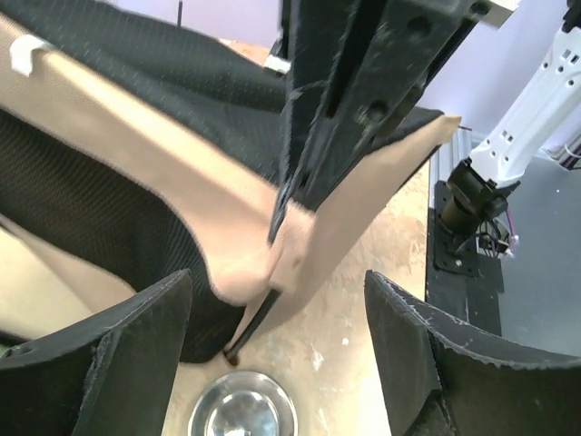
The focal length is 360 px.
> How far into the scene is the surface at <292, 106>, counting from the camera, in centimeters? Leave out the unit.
14.1
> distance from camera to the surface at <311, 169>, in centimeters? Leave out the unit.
15.1
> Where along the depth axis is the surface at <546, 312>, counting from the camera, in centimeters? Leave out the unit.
54.0
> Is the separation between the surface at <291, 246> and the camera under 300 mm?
yes
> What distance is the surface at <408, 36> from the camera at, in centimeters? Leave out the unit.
11.2
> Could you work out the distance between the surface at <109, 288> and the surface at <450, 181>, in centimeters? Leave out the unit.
49.0
